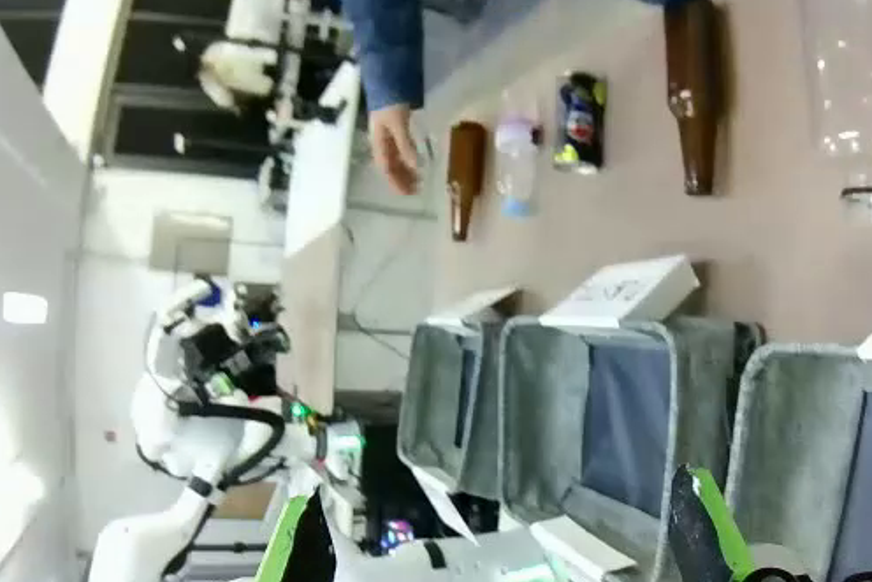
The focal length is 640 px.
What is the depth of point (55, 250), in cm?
443.0
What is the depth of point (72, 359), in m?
5.110
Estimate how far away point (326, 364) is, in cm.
199.8
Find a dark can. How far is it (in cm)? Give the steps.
Location: (581, 138)
Edges: (557, 122), (603, 123)
Size in the image = √((603 − 557)² + (123 − 122)²) = 46 px
Real size ≈ 5.3 cm
Distance from the camera = focal length × real size / size in the image = 640 × 5.3 / 46 = 73.7 cm
